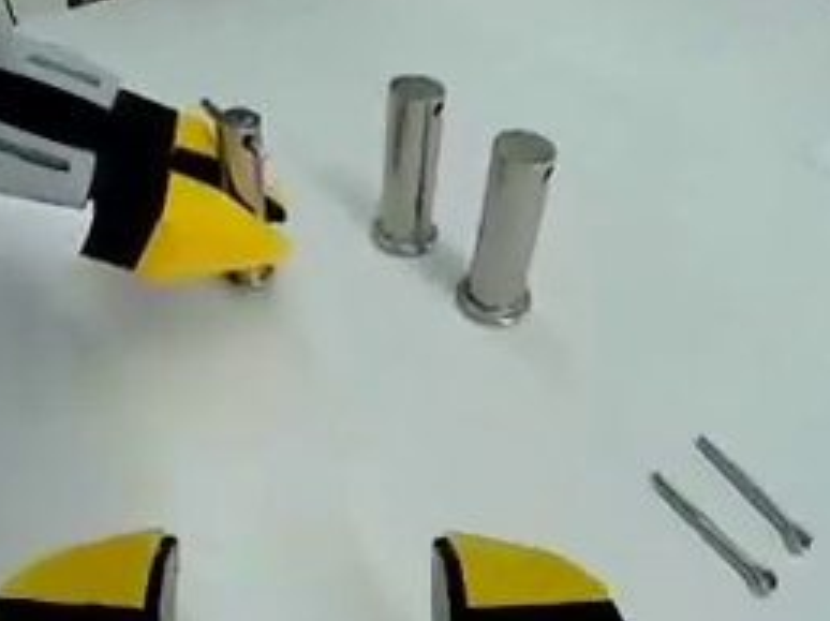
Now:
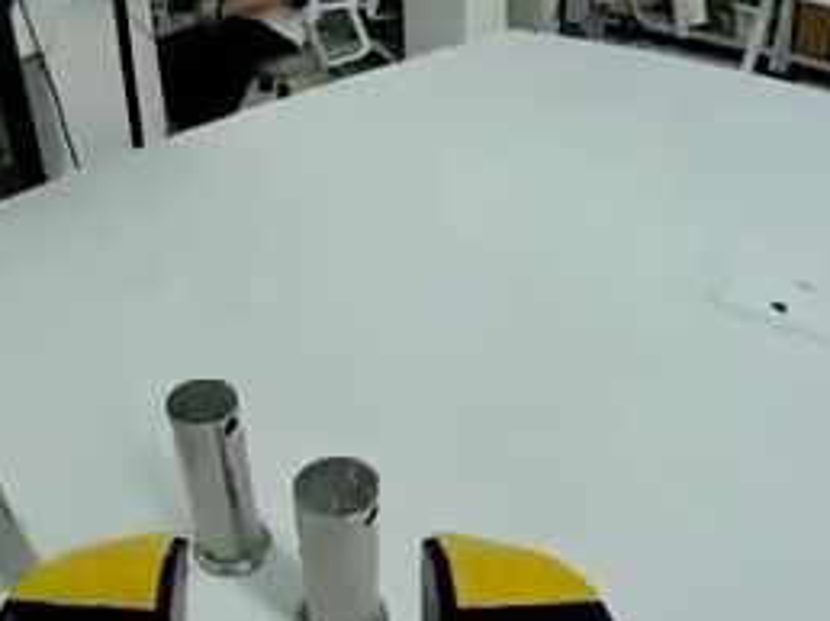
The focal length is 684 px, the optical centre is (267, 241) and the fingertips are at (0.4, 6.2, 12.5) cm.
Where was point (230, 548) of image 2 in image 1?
[407, 230]
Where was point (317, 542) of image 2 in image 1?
[496, 203]
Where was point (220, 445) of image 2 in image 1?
[424, 126]
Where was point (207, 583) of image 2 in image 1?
[382, 261]
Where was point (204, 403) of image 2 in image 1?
[419, 87]
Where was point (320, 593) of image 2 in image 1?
[482, 268]
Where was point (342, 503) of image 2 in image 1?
[530, 154]
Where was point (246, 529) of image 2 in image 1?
[422, 220]
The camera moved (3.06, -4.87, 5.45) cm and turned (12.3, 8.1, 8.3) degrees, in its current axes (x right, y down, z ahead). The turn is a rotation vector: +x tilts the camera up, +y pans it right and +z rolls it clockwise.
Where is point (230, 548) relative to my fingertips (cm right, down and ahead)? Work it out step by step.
Same point in image 1: (407, 230)
Lens distortion: too large to triangulate
Depth ≈ 19.2 cm
Right of the camera ≈ -1.1 cm
Down from the camera ≈ 9.3 cm
Offset = (right, down, depth) - fingertips = (-1.1, 9.3, 19.2) - (0.4, 6.2, 12.5) = (-1.5, 3.1, 6.7) cm
Between the fingers? no
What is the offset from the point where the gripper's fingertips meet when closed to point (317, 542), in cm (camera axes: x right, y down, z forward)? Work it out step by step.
Same point in image 1: (496, 203)
Lens distortion: too large to triangulate
Depth ≈ 14.6 cm
Right of the camera ≈ 1.1 cm
Down from the camera ≈ 6.9 cm
Offset = (right, down, depth) - fingertips = (1.1, 6.9, 14.6) - (0.4, 6.2, 12.5) = (0.7, 0.7, 2.1) cm
Between the fingers? no
